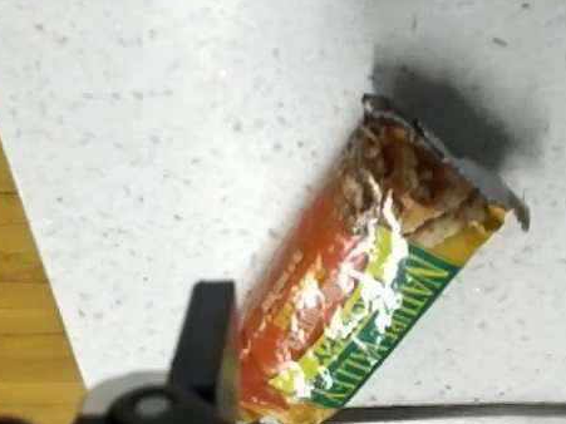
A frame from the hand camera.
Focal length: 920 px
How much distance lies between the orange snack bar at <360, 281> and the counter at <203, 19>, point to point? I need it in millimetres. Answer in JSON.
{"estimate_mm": 79}
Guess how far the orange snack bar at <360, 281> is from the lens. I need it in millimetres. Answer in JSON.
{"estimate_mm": 244}
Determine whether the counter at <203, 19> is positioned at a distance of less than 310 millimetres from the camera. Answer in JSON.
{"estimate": true}
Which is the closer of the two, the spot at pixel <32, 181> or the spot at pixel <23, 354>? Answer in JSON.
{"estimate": "spot at pixel <32, 181>"}
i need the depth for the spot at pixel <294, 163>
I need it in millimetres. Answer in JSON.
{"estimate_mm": 253}
